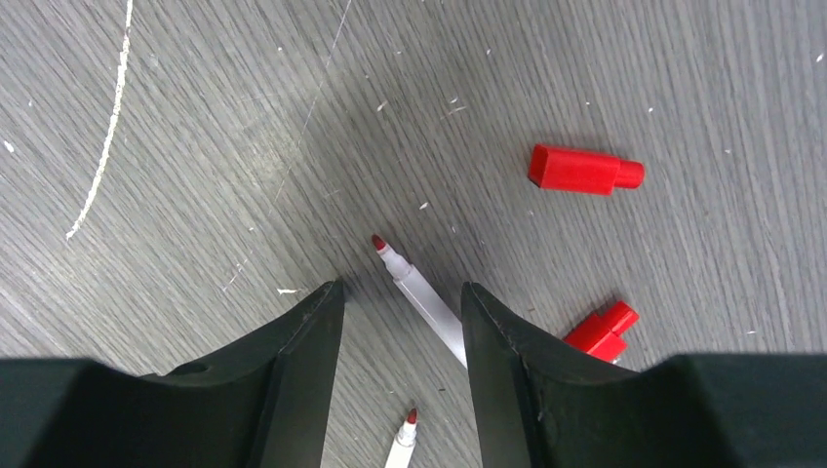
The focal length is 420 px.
finger-to-red pen cap at pixel <564, 170> gap: 67 mm.
finger-to-white pen at pixel <429, 304> gap: 14 mm.
